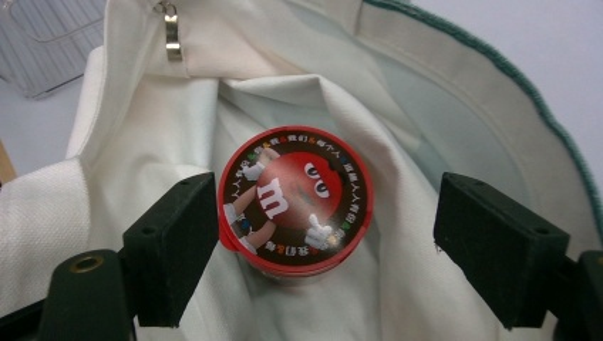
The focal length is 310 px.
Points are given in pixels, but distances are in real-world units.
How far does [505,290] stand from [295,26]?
0.542ft

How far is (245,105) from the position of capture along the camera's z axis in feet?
0.703

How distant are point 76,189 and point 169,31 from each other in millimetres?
116

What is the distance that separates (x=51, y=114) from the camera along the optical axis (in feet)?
0.733

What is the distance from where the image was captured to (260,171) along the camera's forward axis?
0.419 ft

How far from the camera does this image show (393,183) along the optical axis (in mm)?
138

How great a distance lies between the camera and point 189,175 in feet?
0.522

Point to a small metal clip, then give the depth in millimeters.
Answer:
(171, 33), 184 millimeters

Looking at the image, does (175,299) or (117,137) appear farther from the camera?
(117,137)

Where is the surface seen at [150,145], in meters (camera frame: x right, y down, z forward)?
(-0.084, -0.014, 0.172)

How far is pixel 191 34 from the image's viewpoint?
18.9cm

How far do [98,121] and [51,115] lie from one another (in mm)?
123

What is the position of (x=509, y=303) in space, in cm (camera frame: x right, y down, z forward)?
(4.7, 2.9, 6.8)

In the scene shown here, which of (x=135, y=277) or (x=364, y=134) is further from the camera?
(x=364, y=134)

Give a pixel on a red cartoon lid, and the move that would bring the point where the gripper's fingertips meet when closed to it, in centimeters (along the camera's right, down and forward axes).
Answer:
(296, 198), offset (-1.0, 0.2, 1.0)

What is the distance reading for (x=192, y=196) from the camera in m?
0.079

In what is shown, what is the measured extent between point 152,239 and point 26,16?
31.8 centimetres

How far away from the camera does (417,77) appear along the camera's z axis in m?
0.148

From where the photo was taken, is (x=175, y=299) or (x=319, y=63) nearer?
(x=175, y=299)
